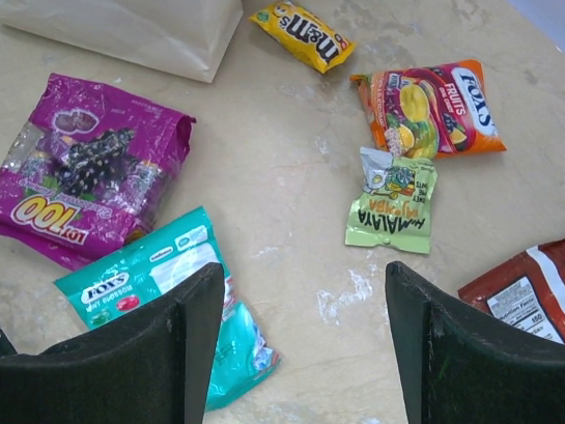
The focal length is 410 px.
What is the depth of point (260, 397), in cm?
36.7
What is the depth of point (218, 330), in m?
0.138
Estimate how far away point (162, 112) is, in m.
0.377
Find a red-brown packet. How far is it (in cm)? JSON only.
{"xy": [557, 290], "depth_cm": 40.5}
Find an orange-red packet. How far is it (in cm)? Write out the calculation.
Pixel: (428, 112)
Edges: (368, 121), (486, 105)
Span in the image = sqrt((486 - 368)^2 + (121 - 105)^2) = 119 px
Actual span: about 13.0 cm
Distance from the camera = focal length * actual span / span in the image = 410 * 13.0 / 119 = 44.8 cm
